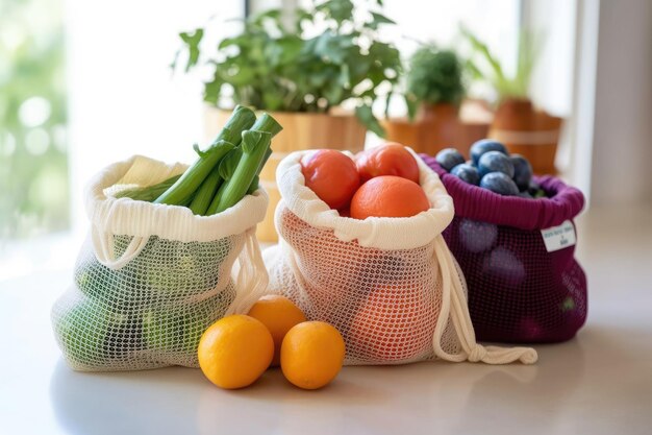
How wide should I open the fingers to get around the cream reusable mesh bag seen at (376, 276)? No need to be exact. Answer in a sentence.
The real width of the cream reusable mesh bag seen at (376, 276) is roughly 0.2 m.
What depth would a depth sensor at the camera report for the purple knit produce bag seen at (517, 261)? No need to be exact. Answer in a sentence.
The distance from the camera to the purple knit produce bag seen at (517, 261) is 1.5 m.
What's the grasp width for the orange fruit seen at (394, 324)? No need to be exact. Answer in a sentence.
For the orange fruit seen at (394, 324), the width is 0.1 m.
I'm wondering how far the cream reusable mesh bag seen at (376, 276) is from the purple knit produce bag seen at (517, 261). No need to be exact. Answer in a sentence.
The direct distance between the purple knit produce bag seen at (517, 261) and the cream reusable mesh bag seen at (376, 276) works out to 0.2 m.
